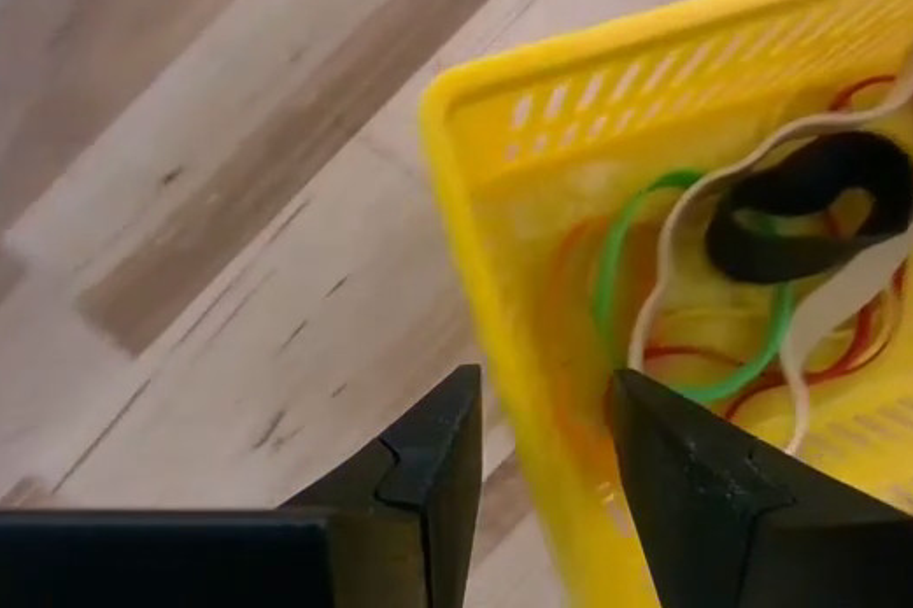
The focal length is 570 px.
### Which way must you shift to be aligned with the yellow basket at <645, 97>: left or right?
right

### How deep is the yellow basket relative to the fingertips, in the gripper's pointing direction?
3.5 centimetres.

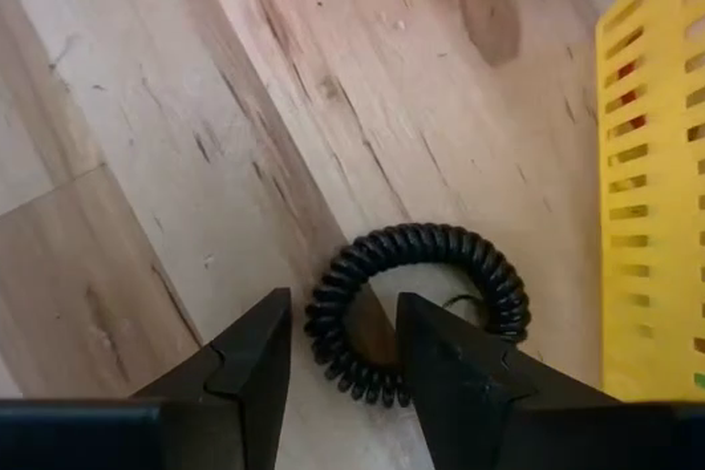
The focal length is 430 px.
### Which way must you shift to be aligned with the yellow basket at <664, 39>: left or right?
right

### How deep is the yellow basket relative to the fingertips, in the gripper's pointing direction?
0.6 centimetres.

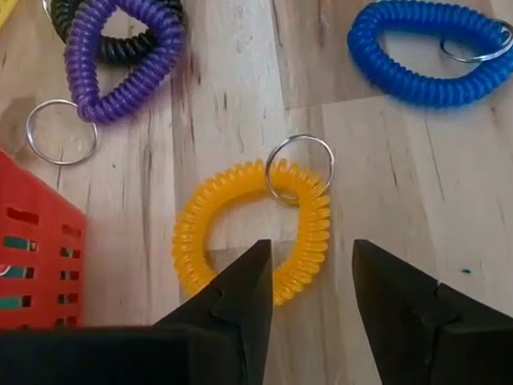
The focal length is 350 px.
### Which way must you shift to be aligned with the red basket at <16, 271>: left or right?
left

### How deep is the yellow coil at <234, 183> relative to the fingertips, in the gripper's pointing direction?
2.1 centimetres.

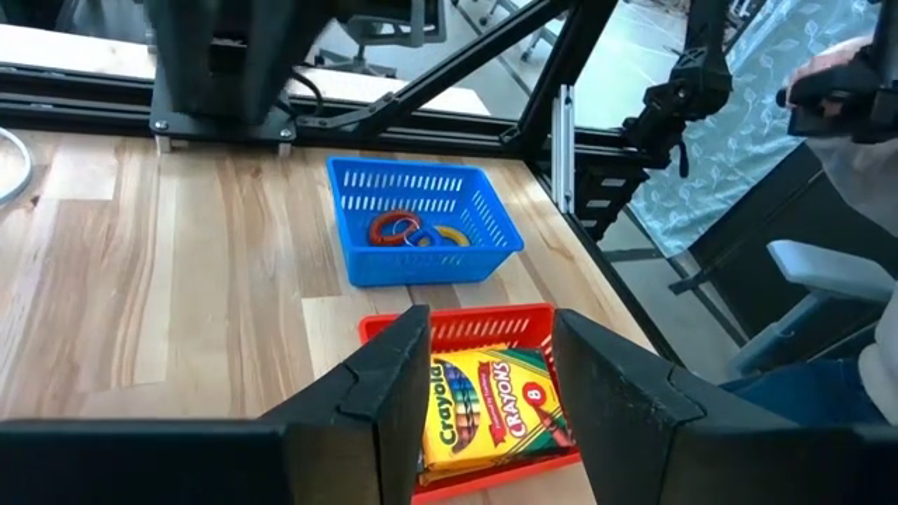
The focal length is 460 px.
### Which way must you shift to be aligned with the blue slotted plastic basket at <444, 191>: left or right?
left

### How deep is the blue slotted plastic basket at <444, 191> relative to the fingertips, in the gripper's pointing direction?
35.6 centimetres.

